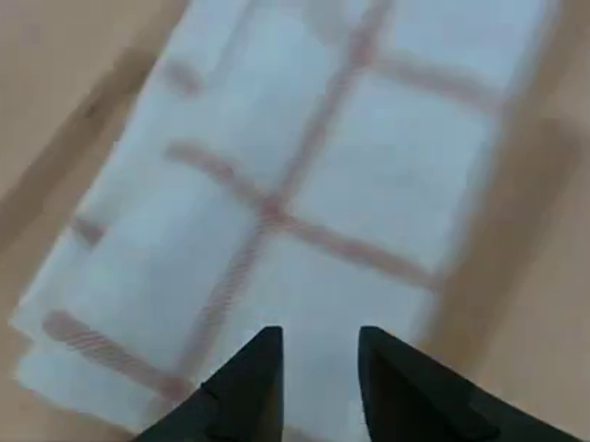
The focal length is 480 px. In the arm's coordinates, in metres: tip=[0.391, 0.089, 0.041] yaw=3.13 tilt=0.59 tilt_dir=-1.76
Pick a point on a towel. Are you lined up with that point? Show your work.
Towel: at (280, 201)
Where the gripper would land: (302, 360)
Gap right in the image ≈ -0.007 m
Gap up in the image ≈ 0.048 m
Image right, in the arm's axes = (cos(yaw), sin(yaw)) = (cos(3.13), sin(3.13)) = (-1.000, 0.012)
Image up, in the arm's axes = (-sin(yaw), cos(yaw)) = (-0.012, -1.000)
Move = gap right × image right + gap up × image up = -0.007 × (-1.000, 0.012) + 0.048 × (-0.012, -1.000) = (0.006, -0.048) m
Target = tip + move = (0.391, 0.089) + (0.006, -0.048) = (0.397, 0.041) m
Length of the move = √(0.006² + (-0.048)²) = 0.048 m
Lined up (within 0.02 m)? 0.048 ≥ 0.02, so no
